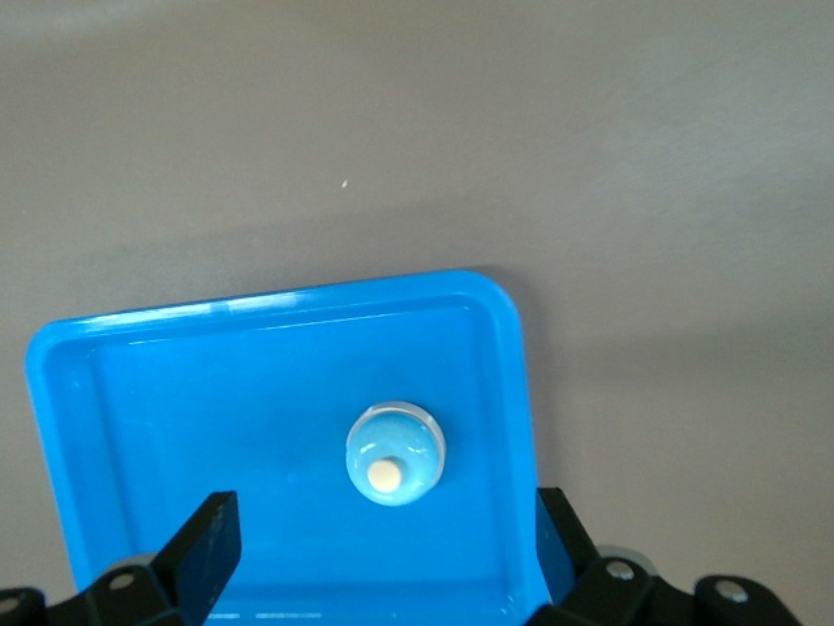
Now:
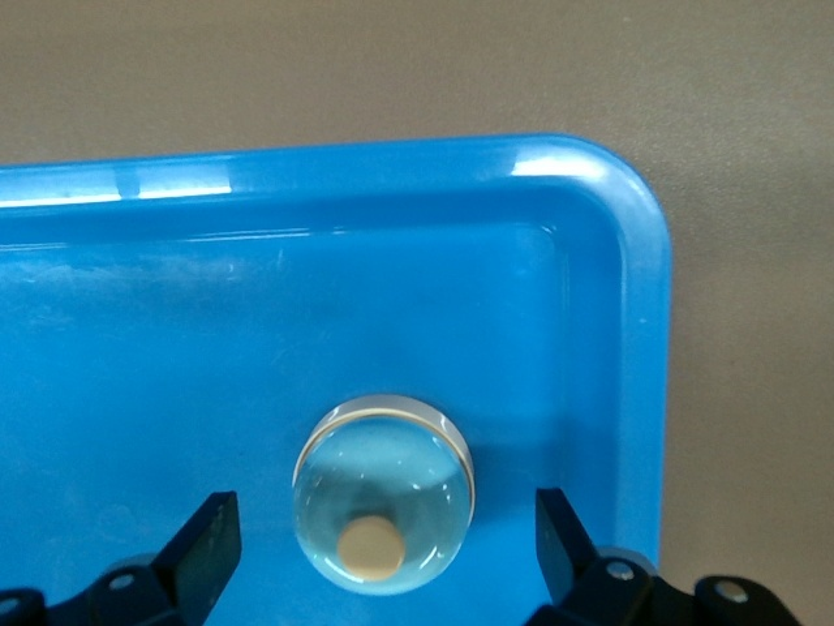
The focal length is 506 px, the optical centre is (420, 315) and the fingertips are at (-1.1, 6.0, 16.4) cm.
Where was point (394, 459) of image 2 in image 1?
[398, 433]
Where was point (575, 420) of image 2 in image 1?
[487, 408]
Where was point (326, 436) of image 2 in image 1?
[363, 423]
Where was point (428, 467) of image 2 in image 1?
[416, 437]
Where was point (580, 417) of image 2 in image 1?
[489, 407]
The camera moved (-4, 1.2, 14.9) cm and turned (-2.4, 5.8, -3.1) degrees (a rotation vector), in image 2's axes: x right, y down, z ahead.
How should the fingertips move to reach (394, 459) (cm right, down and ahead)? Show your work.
Match in image 1: (398, 433)
Lens distortion: small
With the camera's turn undone = (398, 433) rotated by (2.4, -5.8, 3.1) degrees = (341, 409)
Parallax in x = 341 - 394 = -53 px
Pixels from centre = 341 - 420 = -79 px
Depth = (focal length · move right - pixels from centre · move ahead) / parallax = (506 · (-4) - (-79) · 14.9) / (-53) = (-2024 - (-1177.1)) / (-53) = -846.9 / (-53) = 16.0 cm
Right of the camera = (x - centre x) · depth / focal length = (394 - 420) · 16.0 / 506 = -0.8 cm
Down from the camera = (y - centre y) · depth / focal length = (459 - 315) · 16.0 / 506 = 4.6 cm
From the fingertips = (right, down, depth) - fingertips = (-0.8, 4.6, 16.0) - (-1.1, 6.0, 16.4) = (0.3, -1.4, -0.4) cm
Would closing now pinch that exact spot? maybe
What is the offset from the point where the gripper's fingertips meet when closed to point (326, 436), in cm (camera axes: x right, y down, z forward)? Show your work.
Match in image 1: (363, 423)
Lens distortion: small
With the camera's turn undone = (363, 423) rotated by (2.4, -5.8, 3.1) degrees = (306, 398)
Parallax in y = 398 - 436 = -38 px
Pixels from centre = 398 - 315 = 83 px
Depth = (focal length · move down - pixels from centre · move ahead) / parallax = (506 · 1.2 - 83 · 14.9) / (-38) = (607.2 - 1236.7) / (-38) = -629.5 / (-38) = 16.6 cm
Right of the camera = (x - centre x) · depth / focal length = (326 - 420) · 16.6 / 506 = -3.1 cm
Down from the camera = (y - centre y) · depth / focal length = (436 - 315) · 16.6 / 506 = 4.0 cm
From the fingertips = (right, down, depth) - fingertips = (-3.1, 4.0, 16.6) - (-1.1, 6.0, 16.4) = (-2.0, -2.0, 0.2) cm
Would closing now pinch that exact spot? no
